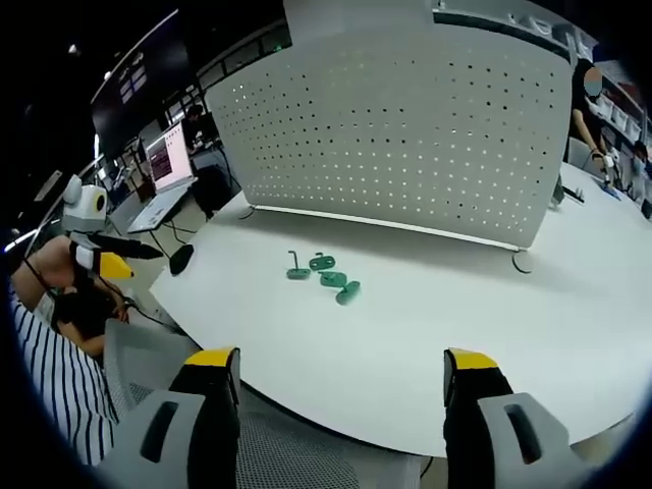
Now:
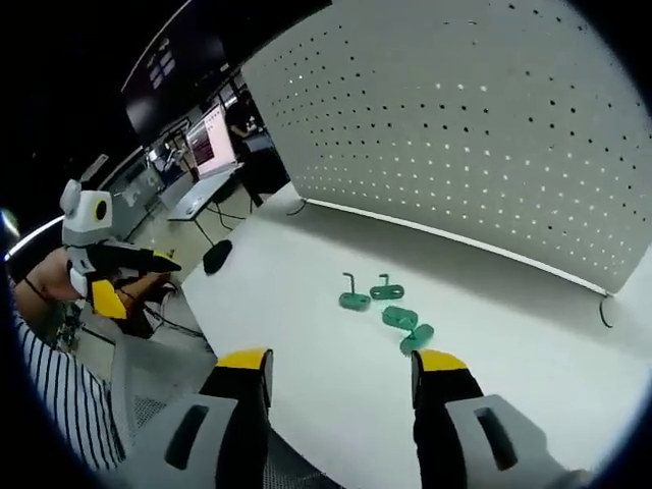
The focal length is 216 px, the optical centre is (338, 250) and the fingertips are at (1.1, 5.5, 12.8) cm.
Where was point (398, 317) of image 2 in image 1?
[332, 278]
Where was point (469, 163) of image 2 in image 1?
[393, 165]
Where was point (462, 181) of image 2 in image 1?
[386, 179]
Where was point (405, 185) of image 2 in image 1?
[344, 186]
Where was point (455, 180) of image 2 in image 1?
[382, 179]
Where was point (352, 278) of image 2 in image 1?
[295, 254]
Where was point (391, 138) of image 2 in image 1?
[329, 150]
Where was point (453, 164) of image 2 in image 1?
[380, 167]
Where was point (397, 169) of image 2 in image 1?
[335, 174]
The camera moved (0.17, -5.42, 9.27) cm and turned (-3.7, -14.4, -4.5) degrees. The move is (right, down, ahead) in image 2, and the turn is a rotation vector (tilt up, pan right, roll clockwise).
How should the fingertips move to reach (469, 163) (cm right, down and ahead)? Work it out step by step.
Same point in image 1: (393, 165)
Lens distortion: too large to triangulate
Depth ≈ 21.2 cm
Right of the camera ≈ 15.8 cm
Down from the camera ≈ -10.5 cm
From the fingertips = (right, down, depth) − fingertips = (15.8, -10.5, 21.2) − (1.1, 5.5, 12.8) = (14.7, -16.0, 8.4) cm
Between the fingers? no
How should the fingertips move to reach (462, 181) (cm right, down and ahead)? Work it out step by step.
Same point in image 1: (386, 179)
Lens distortion: too large to triangulate
Depth ≈ 23.7 cm
Right of the camera ≈ 15.9 cm
Down from the camera ≈ -8.9 cm
From the fingertips = (right, down, depth) − fingertips = (15.9, -8.9, 23.7) − (1.1, 5.5, 12.8) = (14.8, -14.4, 10.9) cm
Between the fingers? no
